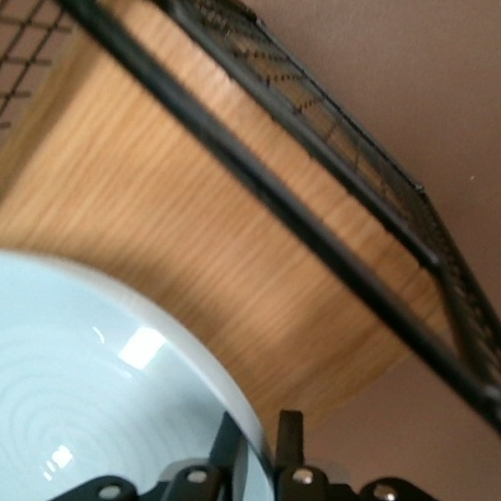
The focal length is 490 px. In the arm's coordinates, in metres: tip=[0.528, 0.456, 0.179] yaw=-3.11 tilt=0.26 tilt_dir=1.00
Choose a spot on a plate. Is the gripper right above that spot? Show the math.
Plate: pixel (31, 391)
Where the gripper would land: (267, 443)
Offset right in the image: about -0.091 m
Offset up in the image: about 0.007 m
Image right, in the arm's axes = (cos(yaw), sin(yaw)) = (cos(-3.11), sin(-3.11)) = (-1.000, -0.032)
Image up, in the arm's axes = (-sin(yaw), cos(yaw)) = (0.032, -1.000)
Move = offset right * image right + offset up * image up = -0.091 * (-1.000, -0.032) + 0.007 * (0.032, -1.000) = (0.091, -0.004) m
Goal = tip + move = (0.528, 0.456) + (0.091, -0.004) = (0.619, 0.452) m
Length of the move = sqrt(0.091^2 + (-0.004)^2) = 0.091 m
Lined up (within 0.02 m)? 0.091 >= 0.02, so no
